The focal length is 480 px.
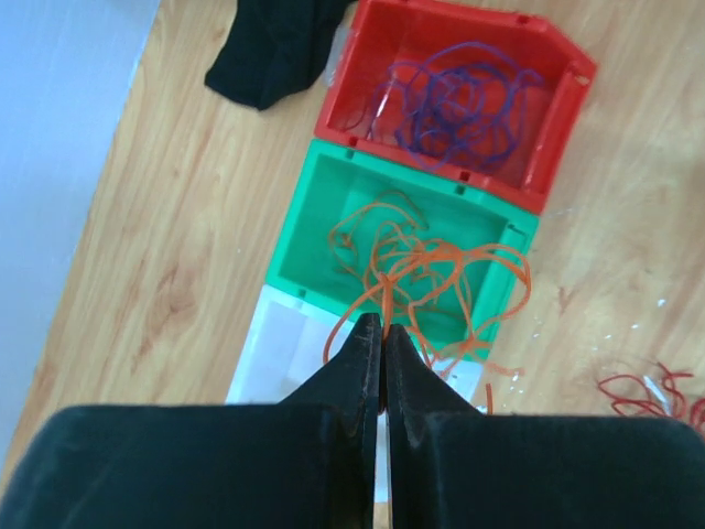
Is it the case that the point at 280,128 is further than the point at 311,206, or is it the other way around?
the point at 280,128

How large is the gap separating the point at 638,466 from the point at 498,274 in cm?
33.5

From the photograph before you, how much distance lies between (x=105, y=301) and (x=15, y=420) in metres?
0.199

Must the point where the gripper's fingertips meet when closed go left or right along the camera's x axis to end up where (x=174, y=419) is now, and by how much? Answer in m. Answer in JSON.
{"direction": "left", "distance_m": 0.023}

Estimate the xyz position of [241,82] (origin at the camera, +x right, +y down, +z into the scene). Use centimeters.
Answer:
(-10.7, -17.8, 47.4)

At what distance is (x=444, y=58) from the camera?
1.319 ft

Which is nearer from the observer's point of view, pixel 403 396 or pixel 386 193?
pixel 403 396

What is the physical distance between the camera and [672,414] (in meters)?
0.343

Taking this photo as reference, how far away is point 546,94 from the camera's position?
0.378m

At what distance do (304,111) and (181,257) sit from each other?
0.199 meters

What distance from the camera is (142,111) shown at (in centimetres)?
53.4

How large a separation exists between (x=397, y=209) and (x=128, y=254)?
311 millimetres

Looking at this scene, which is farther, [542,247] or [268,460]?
[542,247]

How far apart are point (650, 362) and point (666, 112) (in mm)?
193

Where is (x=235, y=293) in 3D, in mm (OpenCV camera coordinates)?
(-117, 30, 489)

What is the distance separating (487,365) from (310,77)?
11.92 inches

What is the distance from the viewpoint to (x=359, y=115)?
1.325 ft

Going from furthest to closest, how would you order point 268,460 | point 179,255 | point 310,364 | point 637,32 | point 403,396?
point 179,255, point 310,364, point 637,32, point 403,396, point 268,460

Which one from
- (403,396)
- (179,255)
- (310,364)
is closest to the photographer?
(403,396)

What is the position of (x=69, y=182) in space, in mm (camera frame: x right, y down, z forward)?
(-301, -88, 527)

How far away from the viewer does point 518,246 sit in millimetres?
354

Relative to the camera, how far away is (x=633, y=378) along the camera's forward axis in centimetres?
35.4

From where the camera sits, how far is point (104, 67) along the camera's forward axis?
0.507 meters

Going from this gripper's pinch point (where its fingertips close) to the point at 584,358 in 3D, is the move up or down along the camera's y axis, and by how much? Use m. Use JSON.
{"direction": "down", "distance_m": 0.056}

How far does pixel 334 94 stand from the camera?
36.3 cm

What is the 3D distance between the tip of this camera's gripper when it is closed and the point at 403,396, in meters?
0.064

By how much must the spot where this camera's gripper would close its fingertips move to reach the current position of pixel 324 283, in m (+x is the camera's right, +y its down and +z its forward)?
(-0.033, -0.004, 0.260)
